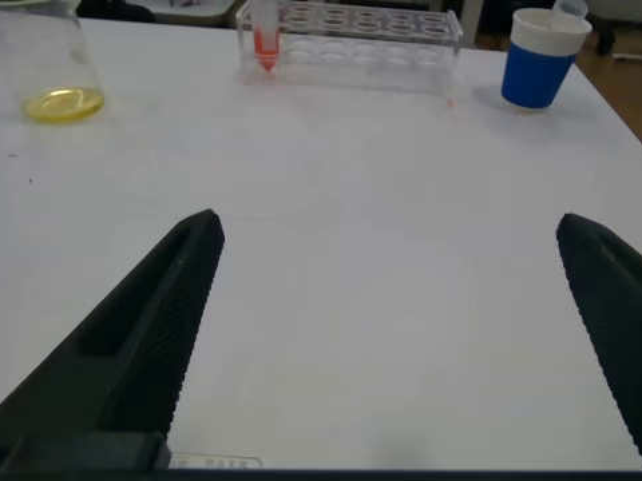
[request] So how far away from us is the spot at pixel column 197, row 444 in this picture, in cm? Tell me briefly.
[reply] Around 21.9cm.
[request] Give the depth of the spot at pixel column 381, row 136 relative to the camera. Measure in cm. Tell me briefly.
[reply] Its depth is about 43.1cm.
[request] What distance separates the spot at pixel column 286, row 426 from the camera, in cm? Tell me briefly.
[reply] Looks like 22.4cm.
